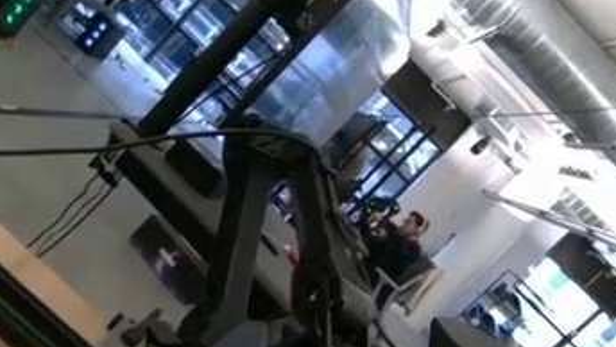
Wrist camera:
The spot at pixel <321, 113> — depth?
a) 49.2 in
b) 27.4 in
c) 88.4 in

a)

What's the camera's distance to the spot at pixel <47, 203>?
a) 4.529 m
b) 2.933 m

b)

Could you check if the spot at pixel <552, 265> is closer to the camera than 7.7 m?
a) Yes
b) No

a)

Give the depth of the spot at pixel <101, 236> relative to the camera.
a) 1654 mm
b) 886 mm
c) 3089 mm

c)

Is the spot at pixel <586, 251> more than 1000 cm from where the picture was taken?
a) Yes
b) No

b)

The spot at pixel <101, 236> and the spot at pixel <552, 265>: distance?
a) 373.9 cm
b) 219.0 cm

a)

